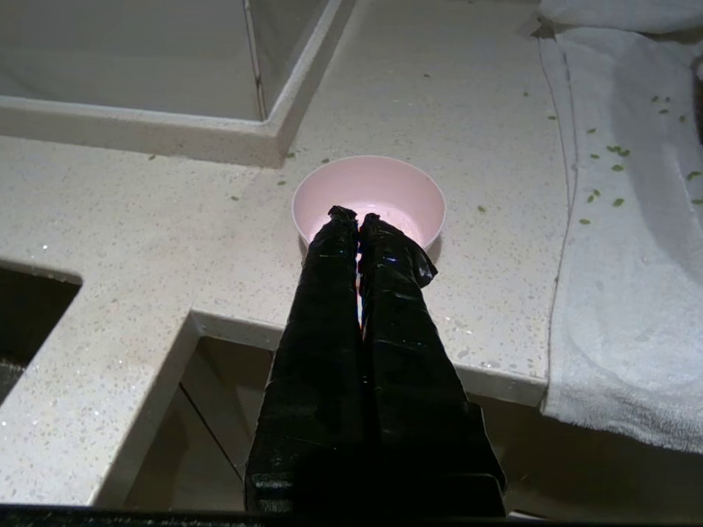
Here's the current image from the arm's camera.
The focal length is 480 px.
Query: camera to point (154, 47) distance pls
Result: 16.8 in
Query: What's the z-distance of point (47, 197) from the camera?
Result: 18.4 in
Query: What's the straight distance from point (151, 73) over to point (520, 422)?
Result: 17.9 in
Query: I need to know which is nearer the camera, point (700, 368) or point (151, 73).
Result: point (700, 368)
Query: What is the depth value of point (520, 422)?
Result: 16.0 in
